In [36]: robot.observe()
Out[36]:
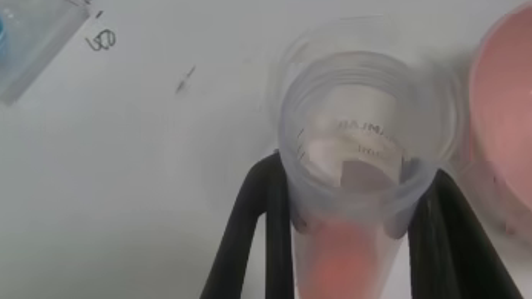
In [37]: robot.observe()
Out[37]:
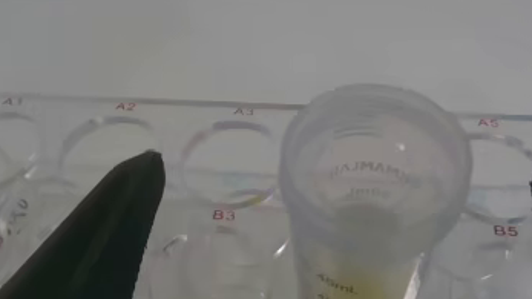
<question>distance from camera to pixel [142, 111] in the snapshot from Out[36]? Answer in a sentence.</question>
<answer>That's 32.2 centimetres.</answer>
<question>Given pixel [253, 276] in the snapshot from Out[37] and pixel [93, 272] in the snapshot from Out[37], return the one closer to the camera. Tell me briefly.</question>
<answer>Going with pixel [93, 272] in the snapshot from Out[37].</answer>
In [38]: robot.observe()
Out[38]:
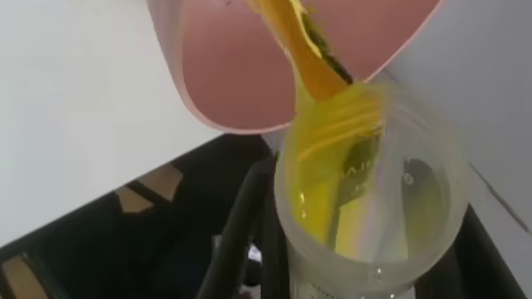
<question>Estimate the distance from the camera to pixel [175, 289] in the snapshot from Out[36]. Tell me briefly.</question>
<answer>27.3 centimetres, roughly.</answer>
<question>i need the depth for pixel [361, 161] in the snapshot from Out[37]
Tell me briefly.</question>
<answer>Estimated at 8.3 centimetres.</answer>
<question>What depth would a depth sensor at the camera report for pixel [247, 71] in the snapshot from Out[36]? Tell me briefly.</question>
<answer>Around 33.5 centimetres.</answer>
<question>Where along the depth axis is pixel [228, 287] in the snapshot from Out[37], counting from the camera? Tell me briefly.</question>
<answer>Approximately 19.4 centimetres.</answer>
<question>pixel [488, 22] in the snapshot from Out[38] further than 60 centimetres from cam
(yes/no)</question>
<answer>no</answer>
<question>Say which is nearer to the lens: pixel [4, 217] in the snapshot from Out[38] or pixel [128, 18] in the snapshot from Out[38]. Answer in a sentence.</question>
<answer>It's pixel [128, 18] in the snapshot from Out[38].</answer>
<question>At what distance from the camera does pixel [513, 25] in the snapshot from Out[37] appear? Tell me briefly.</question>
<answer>Roughly 28.2 centimetres from the viewpoint.</answer>
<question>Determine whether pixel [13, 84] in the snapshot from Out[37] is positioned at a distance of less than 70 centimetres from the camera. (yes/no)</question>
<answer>yes</answer>
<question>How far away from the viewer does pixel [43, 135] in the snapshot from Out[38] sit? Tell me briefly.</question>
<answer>Around 27.6 centimetres.</answer>
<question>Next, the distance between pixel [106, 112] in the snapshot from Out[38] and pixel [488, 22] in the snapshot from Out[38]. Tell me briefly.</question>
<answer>About 24.0 centimetres.</answer>
